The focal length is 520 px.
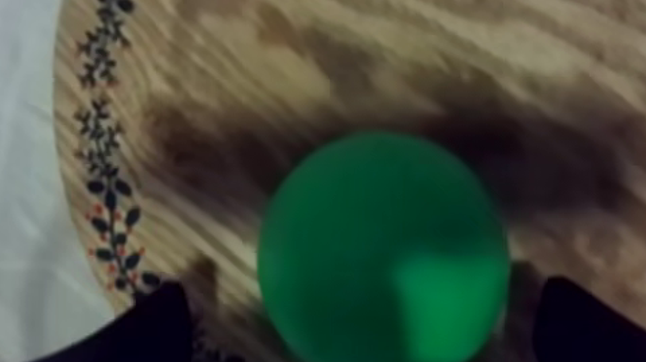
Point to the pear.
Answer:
[380, 264]

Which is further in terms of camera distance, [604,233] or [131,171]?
[131,171]

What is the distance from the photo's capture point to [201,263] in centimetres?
20.3

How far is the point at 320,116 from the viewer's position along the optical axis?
0.590 ft

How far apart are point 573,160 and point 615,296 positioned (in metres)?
0.05

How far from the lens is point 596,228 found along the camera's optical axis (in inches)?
6.45

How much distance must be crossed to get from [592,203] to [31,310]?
0.908 feet

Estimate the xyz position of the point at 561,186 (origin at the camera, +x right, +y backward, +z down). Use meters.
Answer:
(0.081, -0.164, 0.002)

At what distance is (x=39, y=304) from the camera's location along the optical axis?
0.25 meters

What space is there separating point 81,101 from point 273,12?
9.3cm

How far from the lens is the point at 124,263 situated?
21.2 centimetres

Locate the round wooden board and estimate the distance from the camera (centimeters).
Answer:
[442, 39], 16.6 centimeters

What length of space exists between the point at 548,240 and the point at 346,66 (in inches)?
3.64

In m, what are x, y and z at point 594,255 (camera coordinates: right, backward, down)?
(0.096, -0.166, 0.027)

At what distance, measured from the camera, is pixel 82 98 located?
0.20 meters

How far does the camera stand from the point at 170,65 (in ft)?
0.63

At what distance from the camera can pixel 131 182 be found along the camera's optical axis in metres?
0.20

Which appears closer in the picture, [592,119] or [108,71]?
[592,119]
